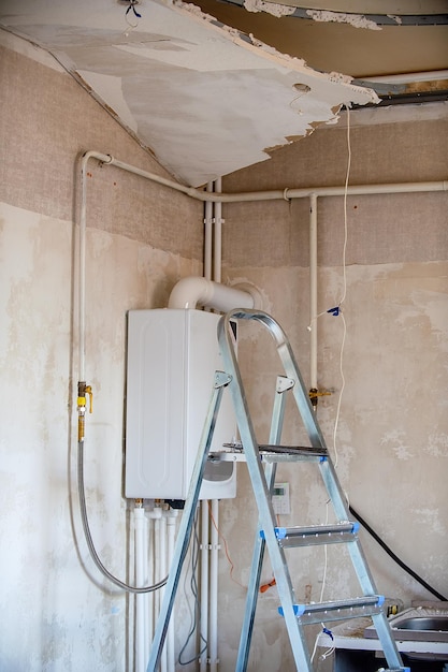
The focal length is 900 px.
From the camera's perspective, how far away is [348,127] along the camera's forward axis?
15.2 ft

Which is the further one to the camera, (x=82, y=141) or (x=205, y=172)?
(x=205, y=172)

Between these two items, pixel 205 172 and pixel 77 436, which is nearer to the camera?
pixel 77 436

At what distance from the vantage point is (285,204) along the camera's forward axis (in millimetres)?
4988

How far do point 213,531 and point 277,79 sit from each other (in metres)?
2.38

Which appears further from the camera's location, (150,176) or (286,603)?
(150,176)

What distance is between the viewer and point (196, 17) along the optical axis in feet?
10.9

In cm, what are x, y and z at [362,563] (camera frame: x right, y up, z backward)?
(49, -80, -318)

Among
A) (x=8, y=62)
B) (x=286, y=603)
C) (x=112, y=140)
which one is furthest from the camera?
(x=112, y=140)

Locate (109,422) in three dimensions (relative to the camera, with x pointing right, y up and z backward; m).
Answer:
(-0.54, -0.40, -4.20)

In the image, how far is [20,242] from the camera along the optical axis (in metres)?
3.68

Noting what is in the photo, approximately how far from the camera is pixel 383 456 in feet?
15.4

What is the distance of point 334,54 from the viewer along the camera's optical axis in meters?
4.39

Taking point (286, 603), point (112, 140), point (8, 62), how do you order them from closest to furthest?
point (286, 603) → point (8, 62) → point (112, 140)

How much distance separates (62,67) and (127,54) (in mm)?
382

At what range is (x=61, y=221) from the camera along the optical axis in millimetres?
3918

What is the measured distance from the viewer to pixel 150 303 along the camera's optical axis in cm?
456

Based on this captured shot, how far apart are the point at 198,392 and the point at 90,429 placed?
1.79 feet

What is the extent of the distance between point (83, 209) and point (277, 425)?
4.37 feet

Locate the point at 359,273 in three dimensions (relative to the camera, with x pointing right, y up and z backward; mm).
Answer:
(723, 336, -4812)

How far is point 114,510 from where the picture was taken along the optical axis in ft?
13.8

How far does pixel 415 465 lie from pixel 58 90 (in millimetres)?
2528

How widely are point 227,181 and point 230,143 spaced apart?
61 centimetres
